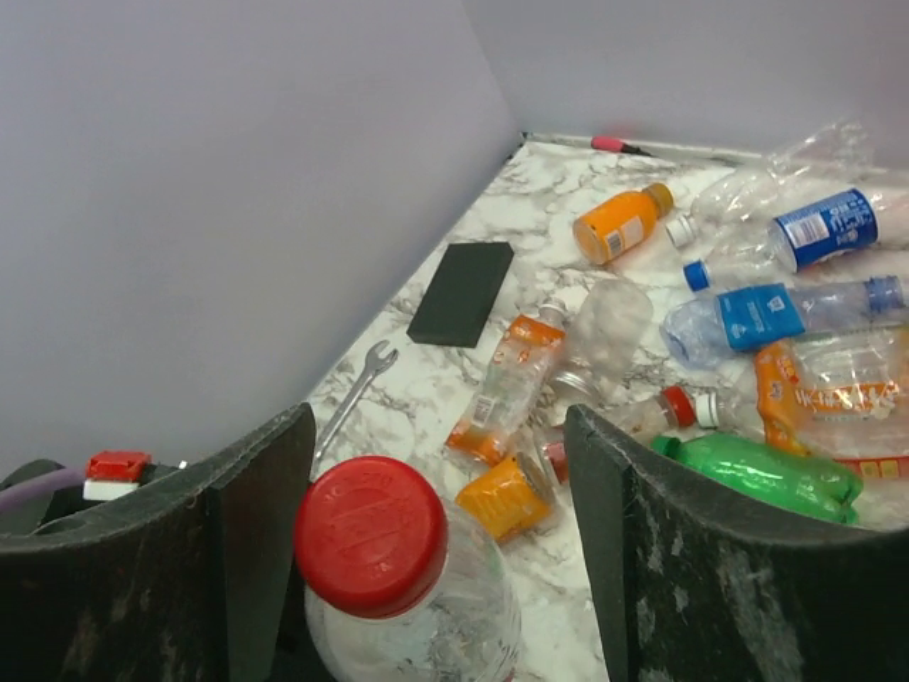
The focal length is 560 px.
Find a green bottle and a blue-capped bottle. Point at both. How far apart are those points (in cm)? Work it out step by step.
Green bottle: at (813, 486), depth ≈ 40.1 cm
Blue-capped bottle: at (857, 219), depth ≈ 51.6 cm
Gap in the image plane ≈ 24.9 cm
Depth gap = 51.6 - 40.1 = 11.5 cm
Total distance = √(gap in the image plane² + depth gap²) = √(24.9² + 11.5²) = 27.4 cm
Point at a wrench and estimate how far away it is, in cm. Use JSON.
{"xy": [377, 363], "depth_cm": 77.4}
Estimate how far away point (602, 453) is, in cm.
10.2
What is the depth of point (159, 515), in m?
0.078
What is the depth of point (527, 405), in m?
0.584
